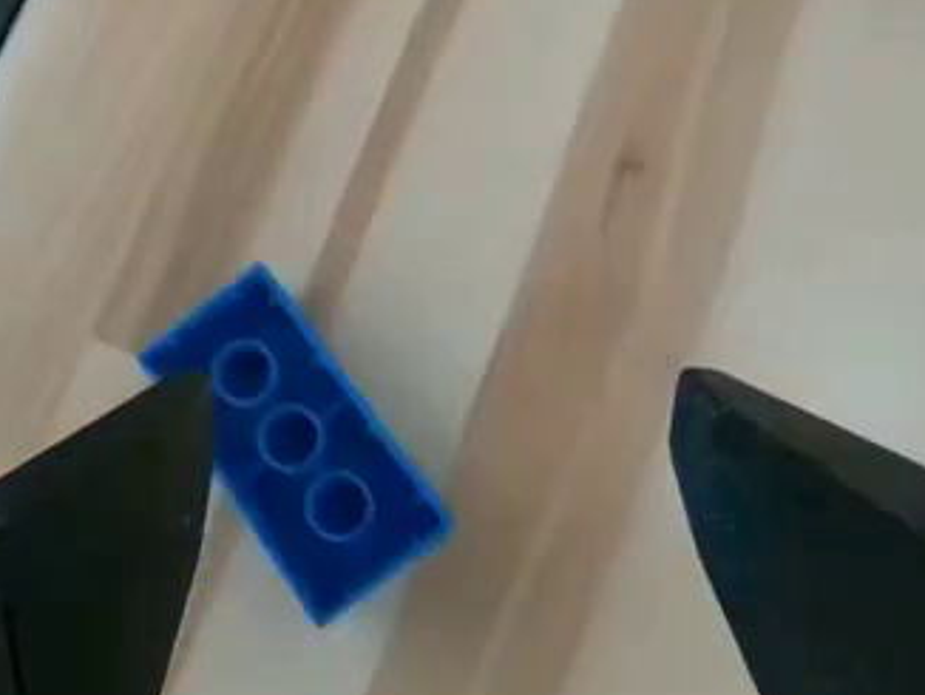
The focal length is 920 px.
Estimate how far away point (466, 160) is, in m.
0.206
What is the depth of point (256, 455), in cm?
17.2
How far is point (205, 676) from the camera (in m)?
0.190
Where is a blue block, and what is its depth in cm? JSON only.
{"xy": [339, 503], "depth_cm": 16.9}
